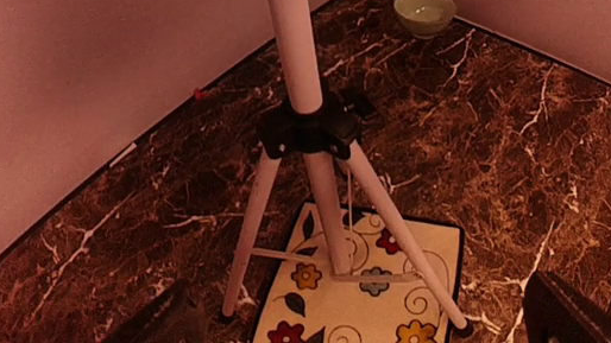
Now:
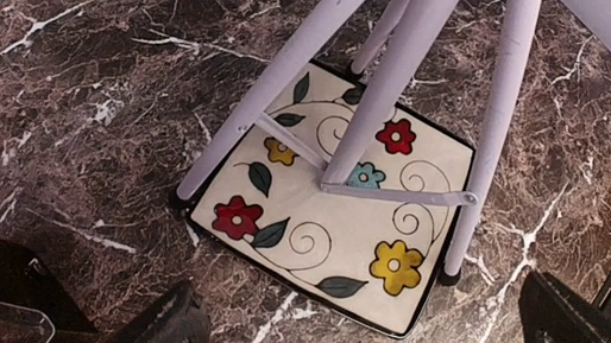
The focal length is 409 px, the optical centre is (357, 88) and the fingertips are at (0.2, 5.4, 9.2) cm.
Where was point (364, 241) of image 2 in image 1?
[386, 328]
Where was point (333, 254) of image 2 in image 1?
out of view
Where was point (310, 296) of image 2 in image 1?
out of view
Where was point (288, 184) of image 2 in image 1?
[317, 302]
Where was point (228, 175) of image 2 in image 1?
[271, 308]
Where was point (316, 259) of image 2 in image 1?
out of view
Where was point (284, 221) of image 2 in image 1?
[321, 330]
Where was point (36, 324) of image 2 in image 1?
out of view
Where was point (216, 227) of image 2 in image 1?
out of view
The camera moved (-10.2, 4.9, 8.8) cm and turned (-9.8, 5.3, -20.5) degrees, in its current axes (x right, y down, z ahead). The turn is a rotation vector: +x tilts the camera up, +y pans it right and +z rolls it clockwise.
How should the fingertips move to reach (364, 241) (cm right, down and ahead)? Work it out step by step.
In image 1: (386, 328)
Lens distortion: too large to triangulate
Depth by eye ≈ 33.6 cm
Right of the camera ≈ 0.6 cm
Down from the camera ≈ 13.2 cm
From the fingertips = (right, down, depth) - fingertips = (0.6, 13.2, 33.6) - (0.2, 5.4, 9.2) = (0.4, 7.8, 24.4) cm
If I closed now, would that point be between the fingertips? no
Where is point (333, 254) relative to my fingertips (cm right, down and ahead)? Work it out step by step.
In image 1: out of view, so can't triangulate
Depth by eye ≈ 32.1 cm
Right of the camera ≈ -2.0 cm
Down from the camera ≈ 13.9 cm
From the fingertips = (right, down, depth) - fingertips = (-2.0, 13.9, 32.1) - (0.2, 5.4, 9.2) = (-2.2, 8.5, 22.9) cm
If I closed now, would that point be between the fingertips? no
